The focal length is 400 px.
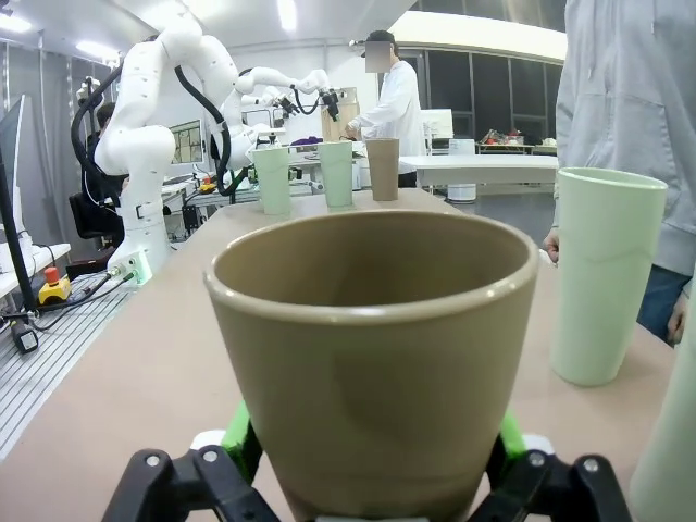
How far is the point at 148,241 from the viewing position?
96.7 cm

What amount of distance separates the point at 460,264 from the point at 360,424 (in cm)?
6.1

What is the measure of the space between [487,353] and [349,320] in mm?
28

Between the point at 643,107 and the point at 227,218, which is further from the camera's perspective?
the point at 227,218

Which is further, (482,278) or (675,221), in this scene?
(675,221)

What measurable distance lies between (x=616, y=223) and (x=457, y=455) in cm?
20.3

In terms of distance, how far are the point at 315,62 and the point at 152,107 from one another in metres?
4.38

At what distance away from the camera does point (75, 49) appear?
3.23 m

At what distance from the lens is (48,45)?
113.76 inches

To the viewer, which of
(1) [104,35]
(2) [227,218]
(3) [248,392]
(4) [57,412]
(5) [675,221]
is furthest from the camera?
(1) [104,35]

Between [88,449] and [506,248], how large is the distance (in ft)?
1.05

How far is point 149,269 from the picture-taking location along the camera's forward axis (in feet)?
3.20

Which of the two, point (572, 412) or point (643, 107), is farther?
point (643, 107)

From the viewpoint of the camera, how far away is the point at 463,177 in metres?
1.68

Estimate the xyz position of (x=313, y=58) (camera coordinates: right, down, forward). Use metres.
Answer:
(-0.312, -2.749, 4.572)

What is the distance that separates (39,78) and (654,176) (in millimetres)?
4430

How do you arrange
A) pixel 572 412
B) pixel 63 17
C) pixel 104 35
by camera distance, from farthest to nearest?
pixel 104 35, pixel 63 17, pixel 572 412

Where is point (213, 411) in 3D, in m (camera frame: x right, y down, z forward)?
(-0.095, 0.105, 0.280)

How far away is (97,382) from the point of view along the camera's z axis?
347mm

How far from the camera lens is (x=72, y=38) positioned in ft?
9.88

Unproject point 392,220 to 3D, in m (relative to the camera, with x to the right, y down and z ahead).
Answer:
(0.017, -0.017, 0.124)

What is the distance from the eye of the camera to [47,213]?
301.1cm

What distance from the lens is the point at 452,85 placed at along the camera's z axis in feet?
15.13
